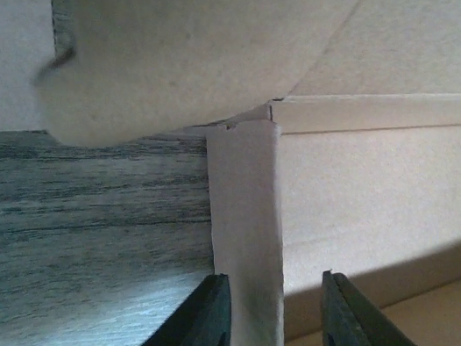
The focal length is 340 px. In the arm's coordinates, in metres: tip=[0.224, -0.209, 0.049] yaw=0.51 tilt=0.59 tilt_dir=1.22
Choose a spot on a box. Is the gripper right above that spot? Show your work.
Box: at (380, 190)
Spot straight below the gripper: (276, 294)
Gap right in the picture ≈ 0.077 m
Gap up in the picture ≈ 0.020 m
Picture right, in the arm's axes = (cos(yaw), sin(yaw)) = (cos(0.51), sin(0.51)) = (0.873, 0.488)
Picture up, in the arm's axes = (-sin(yaw), cos(yaw)) = (-0.488, 0.873)
Move = gap right × picture right + gap up × picture up = 0.077 × (0.873, 0.488) + 0.020 × (-0.488, 0.873) = (0.057, 0.055) m
Target = tip + move = (0.224, -0.209) + (0.057, 0.055) = (0.281, -0.154) m
Distance to move = √(0.057² + 0.055²) = 0.079 m
Lined up (within 0.02 m)? 0.079 ≥ 0.02, so no
